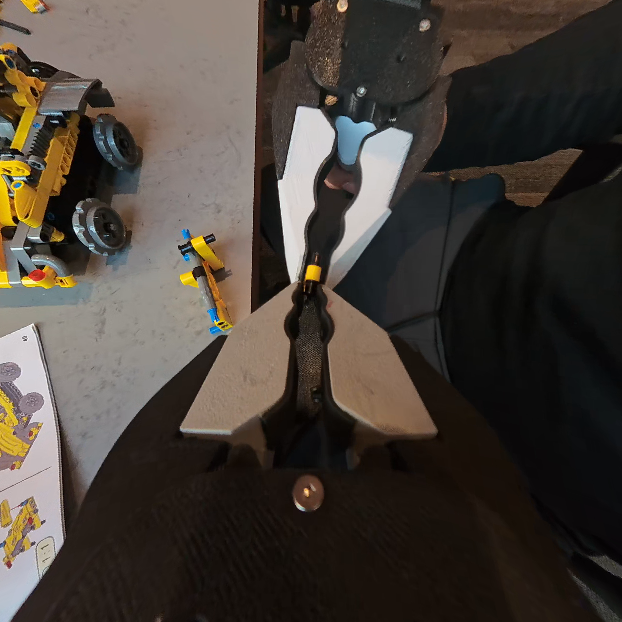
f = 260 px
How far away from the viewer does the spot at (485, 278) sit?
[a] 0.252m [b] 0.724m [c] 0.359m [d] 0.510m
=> [a] 0.252m
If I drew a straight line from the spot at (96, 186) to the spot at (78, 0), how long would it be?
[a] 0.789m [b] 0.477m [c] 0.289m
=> [c] 0.289m
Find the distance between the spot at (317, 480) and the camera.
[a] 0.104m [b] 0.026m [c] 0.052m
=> [c] 0.052m
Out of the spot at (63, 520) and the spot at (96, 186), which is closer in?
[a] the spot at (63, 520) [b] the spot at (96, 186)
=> [a] the spot at (63, 520)
